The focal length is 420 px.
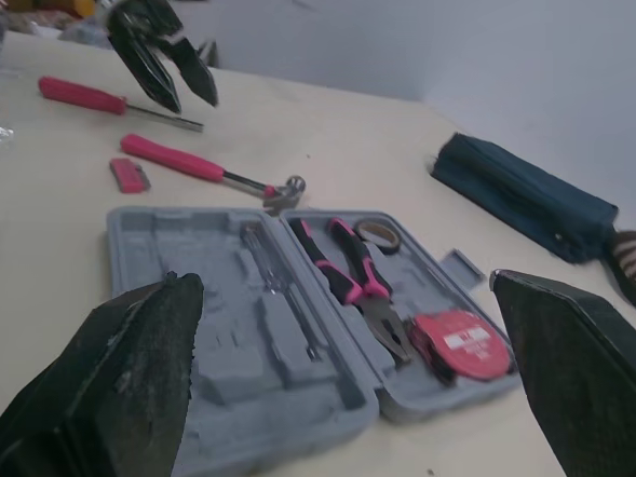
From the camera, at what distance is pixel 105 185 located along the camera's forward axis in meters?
0.346

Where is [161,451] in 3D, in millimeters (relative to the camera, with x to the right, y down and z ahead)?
(-26, 36, 70)

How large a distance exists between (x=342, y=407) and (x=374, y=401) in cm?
1.7

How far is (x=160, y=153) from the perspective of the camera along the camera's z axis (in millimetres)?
398

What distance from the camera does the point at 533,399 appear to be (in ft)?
0.272

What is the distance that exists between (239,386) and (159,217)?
0.484 feet

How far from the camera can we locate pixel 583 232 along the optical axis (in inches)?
18.77

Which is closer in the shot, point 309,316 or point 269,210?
point 309,316

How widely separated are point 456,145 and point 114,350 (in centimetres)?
57.4

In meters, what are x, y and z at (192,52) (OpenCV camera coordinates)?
(-0.129, -0.191, 0.433)

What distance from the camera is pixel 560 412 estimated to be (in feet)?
0.241

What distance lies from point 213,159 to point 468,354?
1.013 ft

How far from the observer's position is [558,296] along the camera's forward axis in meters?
0.073

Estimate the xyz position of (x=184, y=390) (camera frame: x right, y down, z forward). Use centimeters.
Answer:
(-2.7, 3.1, 8.5)

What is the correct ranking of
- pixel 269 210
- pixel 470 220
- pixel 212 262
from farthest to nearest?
1. pixel 470 220
2. pixel 269 210
3. pixel 212 262

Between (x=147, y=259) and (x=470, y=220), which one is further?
(x=470, y=220)

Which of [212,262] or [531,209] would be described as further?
[531,209]

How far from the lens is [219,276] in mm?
278

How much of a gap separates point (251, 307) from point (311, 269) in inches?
2.28

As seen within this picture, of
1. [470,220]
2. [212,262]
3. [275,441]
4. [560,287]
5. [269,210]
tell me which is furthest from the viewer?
[470,220]

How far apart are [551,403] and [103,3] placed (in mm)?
431

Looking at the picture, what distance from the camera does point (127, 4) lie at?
0.368 meters

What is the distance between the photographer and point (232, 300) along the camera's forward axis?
10.39 inches
